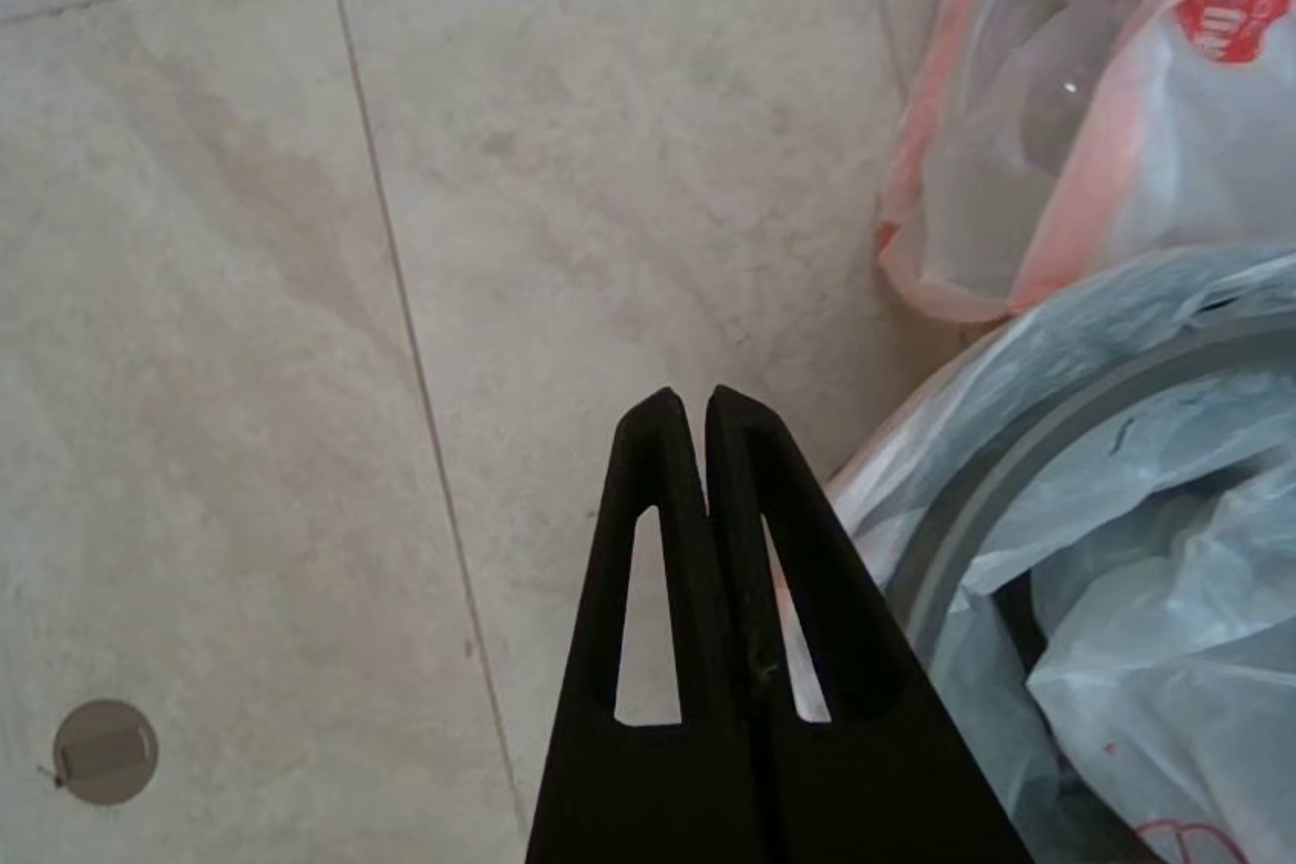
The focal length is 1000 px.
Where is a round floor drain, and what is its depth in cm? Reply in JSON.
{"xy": [104, 751], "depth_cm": 57.9}
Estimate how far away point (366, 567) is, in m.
0.578
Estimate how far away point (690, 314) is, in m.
0.574
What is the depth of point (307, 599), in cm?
57.9
